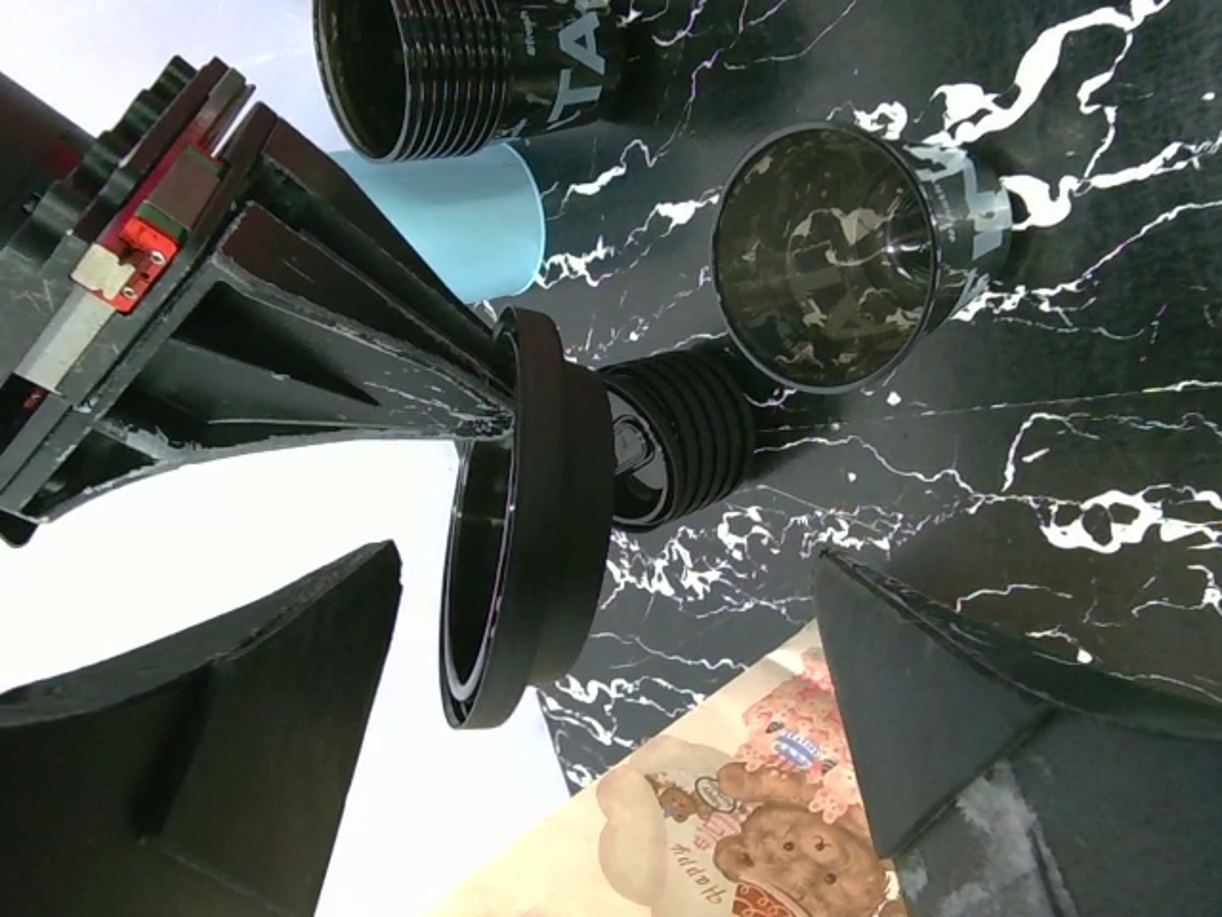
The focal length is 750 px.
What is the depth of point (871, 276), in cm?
33.4
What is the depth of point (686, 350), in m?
0.419
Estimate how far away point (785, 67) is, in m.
0.332
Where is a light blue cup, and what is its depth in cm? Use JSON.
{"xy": [468, 211], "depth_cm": 45.9}
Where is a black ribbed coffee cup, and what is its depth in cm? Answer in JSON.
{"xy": [426, 77], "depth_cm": 31.1}
